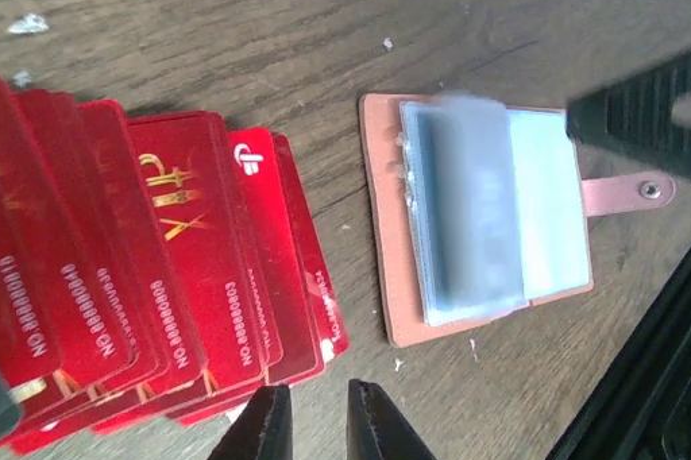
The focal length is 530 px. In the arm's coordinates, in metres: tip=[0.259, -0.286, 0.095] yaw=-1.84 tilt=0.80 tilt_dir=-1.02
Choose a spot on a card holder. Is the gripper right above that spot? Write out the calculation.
Card holder: pixel (645, 190)
Spot straight below the gripper: (173, 366)
Gap right in the picture ≈ 0.273 m
Gap up in the picture ≈ 0.076 m
Picture right, in the arm's axes = (cos(yaw), sin(yaw)) = (cos(-1.84), sin(-1.84)) = (-0.266, -0.964)
Picture up, in the arm's axes = (-sin(yaw), cos(yaw)) = (0.964, -0.266)
Move = gap right × picture right + gap up × picture up = 0.273 × (-0.266, -0.964) + 0.076 × (0.964, -0.266) = (0.001, -0.283) m
Target = tip + move = (0.259, -0.286) + (0.001, -0.283) = (0.260, -0.569) m
Length of the move = √(0.001² + (-0.283)²) = 0.283 m
Lined up (within 0.02 m)? 0.283 ≥ 0.02, so no
